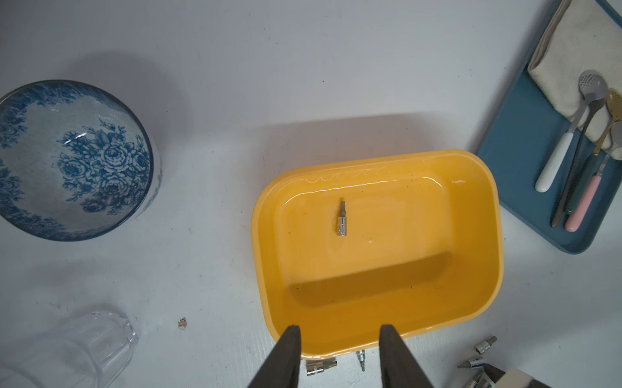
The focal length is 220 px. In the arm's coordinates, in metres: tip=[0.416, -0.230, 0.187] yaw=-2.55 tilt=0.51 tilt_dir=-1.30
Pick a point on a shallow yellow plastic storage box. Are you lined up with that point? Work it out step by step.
Shallow yellow plastic storage box: pixel (411, 272)
Where the gripper would land: (295, 248)
Error right in the image ≈ 0.147 m
Error up in the image ≈ -0.034 m
Image right, in the arm's axes = (cos(yaw), sin(yaw)) = (cos(-2.55), sin(-2.55)) = (-0.830, -0.558)
Image up, in the arm's axes = (-sin(yaw), cos(yaw)) = (0.558, -0.830)
Move = error right × image right + error up × image up = 0.147 × (-0.830, -0.558) + (-0.034) × (0.558, -0.830) = (-0.141, -0.054) m
Goal = tip + move = (0.416, -0.230) + (-0.141, -0.054) = (0.275, -0.284) m
Distance to move = √((-0.141)² + (-0.054)²) = 0.151 m
Lined up (within 0.02 m)? 0.151 ≥ 0.02, so no
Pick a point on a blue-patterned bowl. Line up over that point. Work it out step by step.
Blue-patterned bowl: pixel (81, 166)
Where the gripper would land: (295, 248)
Error right in the image ≈ -0.203 m
Error up in the image ≈ 0.083 m
Image right, in the arm's axes = (cos(yaw), sin(yaw)) = (cos(-2.55), sin(-2.55)) = (-0.830, -0.558)
Image up, in the arm's axes = (-sin(yaw), cos(yaw)) = (0.558, -0.830)
Move = error right × image right + error up × image up = -0.203 × (-0.830, -0.558) + 0.083 × (0.558, -0.830) = (0.215, 0.044) m
Goal = tip + move = (0.416, -0.230) + (0.215, 0.044) = (0.631, -0.186) m
Distance to move = √(0.215² + 0.044²) = 0.219 m
Lined up before moving (within 0.02 m)? 0.219 ≥ 0.02, so no
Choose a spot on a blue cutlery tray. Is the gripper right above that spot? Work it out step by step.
Blue cutlery tray: pixel (528, 127)
Where the gripper would land: (295, 248)
Error right in the image ≈ 0.329 m
Error up in the image ≈ 0.150 m
Image right, in the arm's axes = (cos(yaw), sin(yaw)) = (cos(-2.55), sin(-2.55)) = (-0.830, -0.558)
Image up, in the arm's axes = (-sin(yaw), cos(yaw)) = (0.558, -0.830)
Move = error right × image right + error up × image up = 0.329 × (-0.830, -0.558) + 0.150 × (0.558, -0.830) = (-0.189, -0.308) m
Goal = tip + move = (0.416, -0.230) + (-0.189, -0.308) = (0.227, -0.538) m
Distance to move = √((-0.189)² + (-0.308)²) = 0.361 m
Lined up (within 0.02 m)? 0.361 ≥ 0.02, so no
